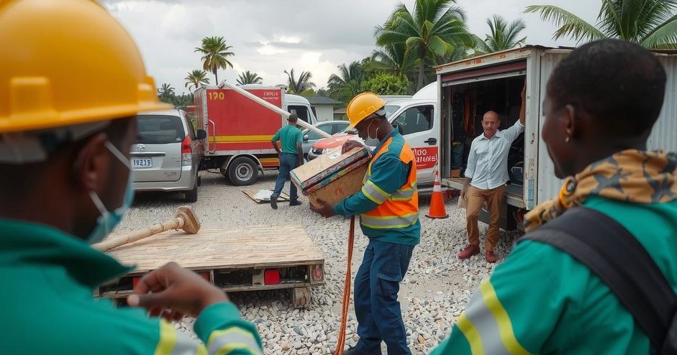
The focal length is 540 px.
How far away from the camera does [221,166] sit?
13744 mm

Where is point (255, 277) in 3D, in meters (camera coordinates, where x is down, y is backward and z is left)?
(0.95, -5.11, 0.79)

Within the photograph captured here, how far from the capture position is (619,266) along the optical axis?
3.82 ft

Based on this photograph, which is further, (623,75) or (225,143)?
(225,143)

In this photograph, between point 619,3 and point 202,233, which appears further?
point 619,3

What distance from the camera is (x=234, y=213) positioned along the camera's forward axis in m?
10.4

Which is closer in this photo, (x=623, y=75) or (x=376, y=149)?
(x=623, y=75)

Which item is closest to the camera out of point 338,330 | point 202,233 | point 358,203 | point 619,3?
point 358,203

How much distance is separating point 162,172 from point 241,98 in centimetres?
353

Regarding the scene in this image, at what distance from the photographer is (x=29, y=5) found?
0.95 meters

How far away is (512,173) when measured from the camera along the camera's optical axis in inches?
307

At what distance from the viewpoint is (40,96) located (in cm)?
91

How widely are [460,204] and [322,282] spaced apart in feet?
10.3

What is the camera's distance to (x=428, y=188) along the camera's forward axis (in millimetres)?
10439

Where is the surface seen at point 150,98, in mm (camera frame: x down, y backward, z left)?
(-168, -1154, 402)

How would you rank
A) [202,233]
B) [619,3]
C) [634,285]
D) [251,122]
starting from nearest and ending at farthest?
[634,285] → [202,233] → [251,122] → [619,3]

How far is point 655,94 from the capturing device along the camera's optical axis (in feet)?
4.17

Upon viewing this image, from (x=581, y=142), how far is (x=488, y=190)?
5.81 metres

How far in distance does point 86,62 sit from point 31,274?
38cm

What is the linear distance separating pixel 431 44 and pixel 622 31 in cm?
1318

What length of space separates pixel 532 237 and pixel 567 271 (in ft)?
0.37

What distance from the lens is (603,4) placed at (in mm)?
18973

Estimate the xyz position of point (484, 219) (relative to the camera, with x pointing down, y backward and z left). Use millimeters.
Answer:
(580, -7356, -2014)
